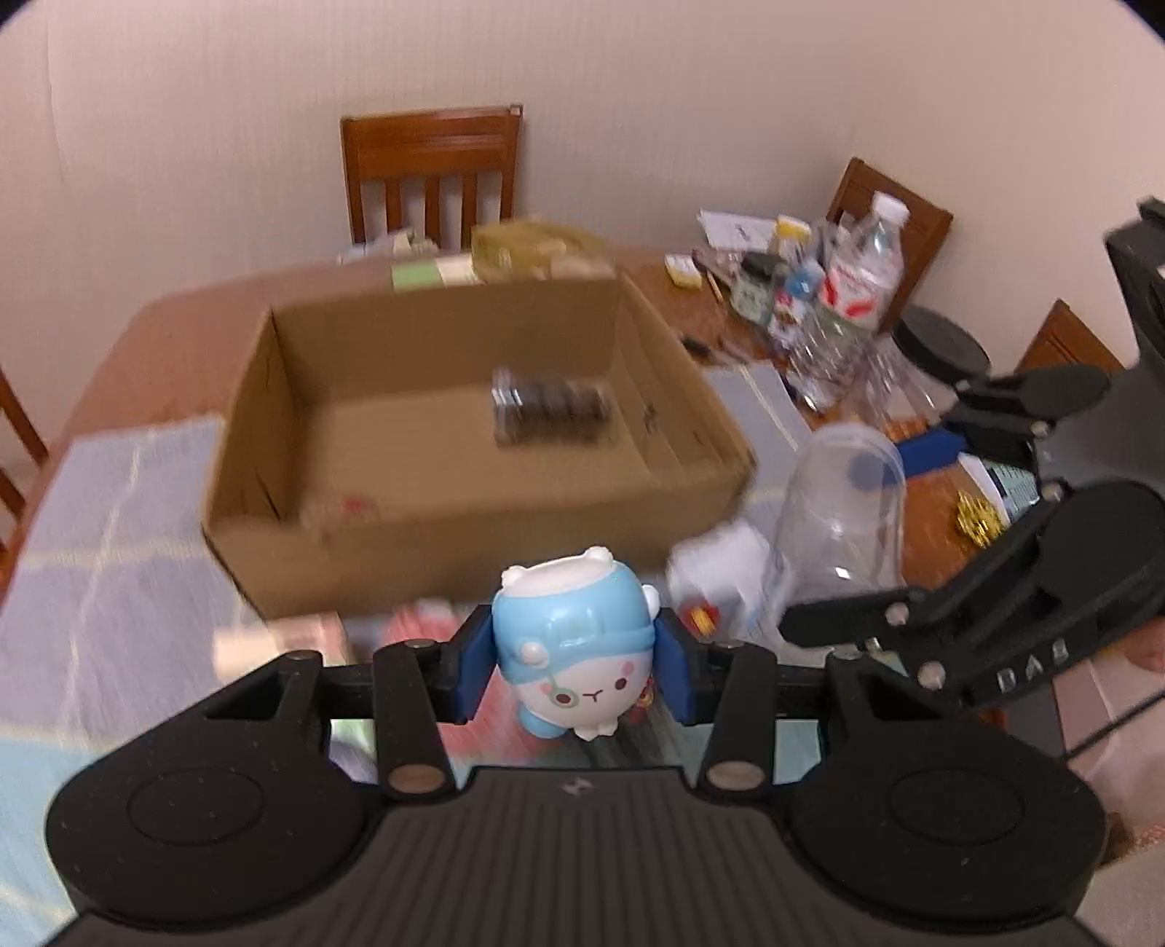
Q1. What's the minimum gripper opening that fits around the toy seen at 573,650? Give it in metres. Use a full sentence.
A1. The toy seen at 573,650 has a width of 0.040 metres.

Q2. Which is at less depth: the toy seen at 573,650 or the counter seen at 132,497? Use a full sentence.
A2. Looking at the toy seen at 573,650 and the counter seen at 132,497, the camera sits closer to the toy.

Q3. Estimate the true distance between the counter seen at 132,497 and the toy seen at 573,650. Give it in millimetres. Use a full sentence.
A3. Between the counter seen at 132,497 and the toy seen at 573,650, the distance is 435 millimetres.

